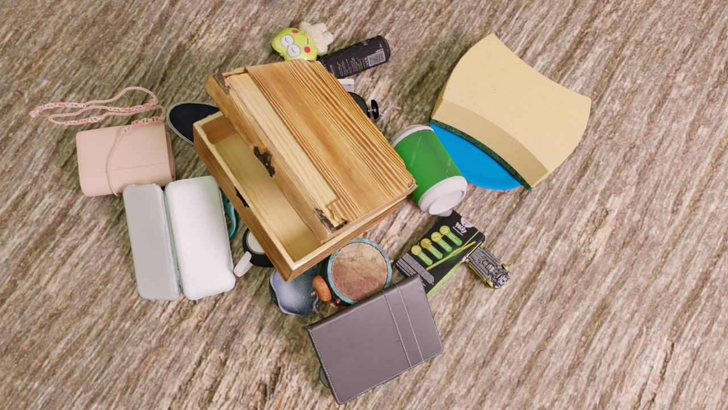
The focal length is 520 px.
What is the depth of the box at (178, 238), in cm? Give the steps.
Endpoints: (174, 181), (193, 300)
Physical size ≈ 20.7 cm
Apparent size = √((193 − 174)² + (300 − 181)²) = 121 px
Depth = focal length × physical size ÷ apparent size = 520 × 20.7 ÷ 121 = 89.0 cm
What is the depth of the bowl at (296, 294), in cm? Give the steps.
Endpoints: (306, 270), (306, 317)
Physical size ≈ 8.1 cm
Apparent size = 317 − 270 = 47 px
Depth = focal length × physical size ÷ apparent size = 520 × 8.1 ÷ 47 = 89.6 cm
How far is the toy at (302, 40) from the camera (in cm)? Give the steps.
Endpoints: (271, 41), (333, 40)
Physical size ≈ 11.8 cm
Apparent size = √((333 − 271)² + (41 − 40)²) = 62 px
Depth = focal length × physical size ÷ apparent size = 520 × 11.8 ÷ 62 = 99.0 cm
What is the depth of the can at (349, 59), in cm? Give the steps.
Endpoints: (326, 69), (389, 45)
Physical size ≈ 12.8 cm
Apparent size = √((389 − 326)² + (69 − 45)²) = 67 px
Depth = focal length × physical size ÷ apparent size = 520 × 12.8 ÷ 67 = 99.3 cm
